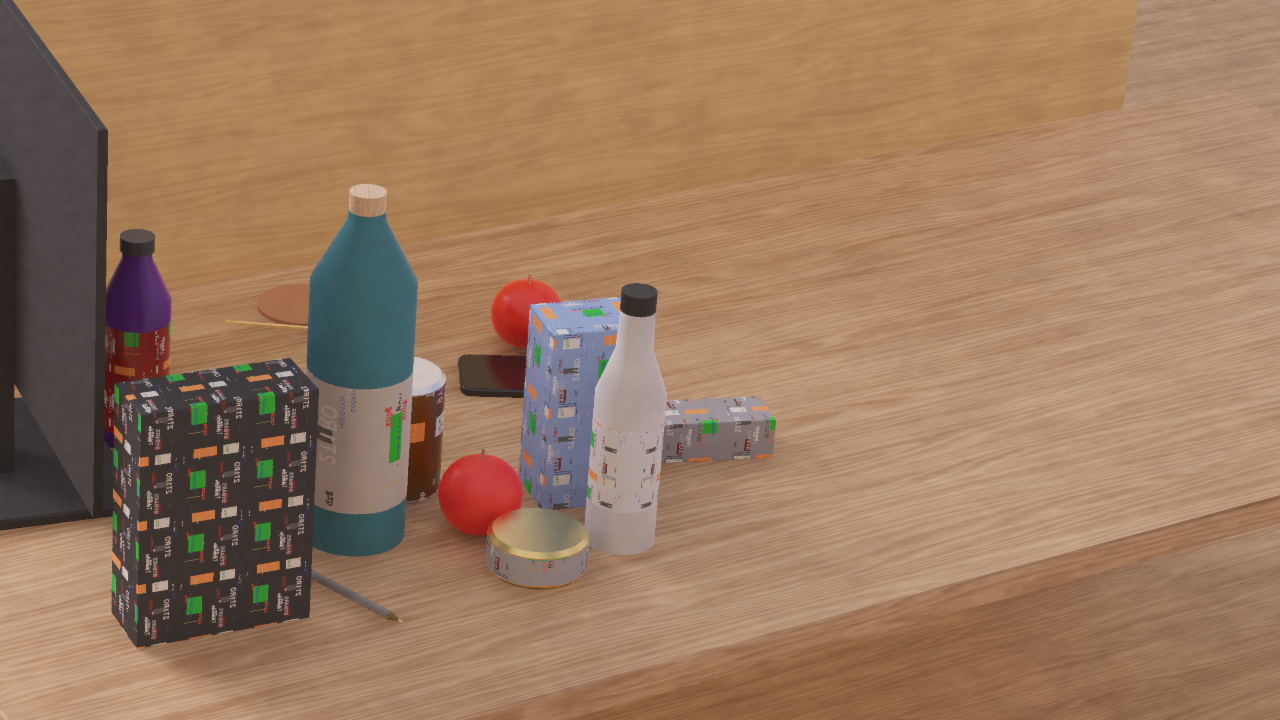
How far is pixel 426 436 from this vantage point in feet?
10.080

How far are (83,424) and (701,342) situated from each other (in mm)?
775

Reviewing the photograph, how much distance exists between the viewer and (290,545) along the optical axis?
2872mm

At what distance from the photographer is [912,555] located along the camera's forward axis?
10.117 feet

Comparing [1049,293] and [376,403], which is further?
[1049,293]

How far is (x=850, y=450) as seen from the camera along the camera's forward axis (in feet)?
10.676

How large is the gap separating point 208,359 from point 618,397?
506mm

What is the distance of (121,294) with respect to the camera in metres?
3.090

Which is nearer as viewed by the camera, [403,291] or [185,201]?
[403,291]

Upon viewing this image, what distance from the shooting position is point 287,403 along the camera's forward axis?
2814 millimetres

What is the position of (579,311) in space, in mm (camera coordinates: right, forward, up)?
(-51, 3079, 41)

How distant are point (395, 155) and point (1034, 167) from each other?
2.272 feet

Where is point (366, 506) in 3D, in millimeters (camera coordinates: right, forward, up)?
(-226, 2989, -121)

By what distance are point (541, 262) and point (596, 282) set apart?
0.067 metres

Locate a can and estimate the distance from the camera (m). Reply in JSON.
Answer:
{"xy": [537, 548], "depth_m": 2.971}

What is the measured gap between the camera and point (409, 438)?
3005mm

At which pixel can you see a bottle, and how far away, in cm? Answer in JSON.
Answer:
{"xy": [362, 381], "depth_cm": 293.8}

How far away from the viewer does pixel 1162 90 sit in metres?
6.162

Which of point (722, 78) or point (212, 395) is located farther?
point (722, 78)
